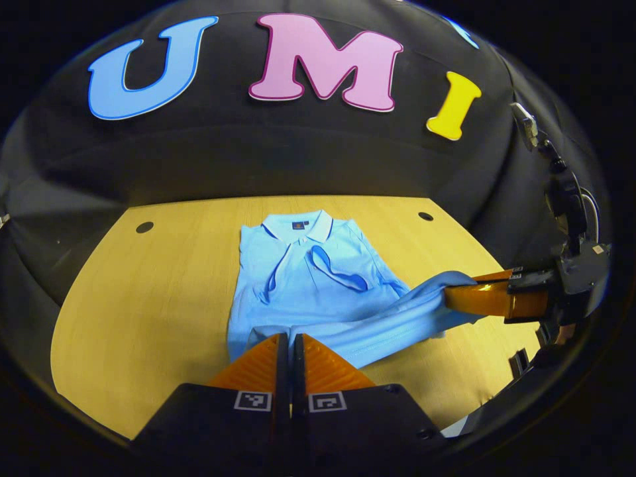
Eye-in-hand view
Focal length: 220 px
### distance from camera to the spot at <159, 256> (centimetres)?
35.5 cm

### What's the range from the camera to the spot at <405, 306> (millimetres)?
176 mm

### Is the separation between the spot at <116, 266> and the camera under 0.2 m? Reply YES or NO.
NO

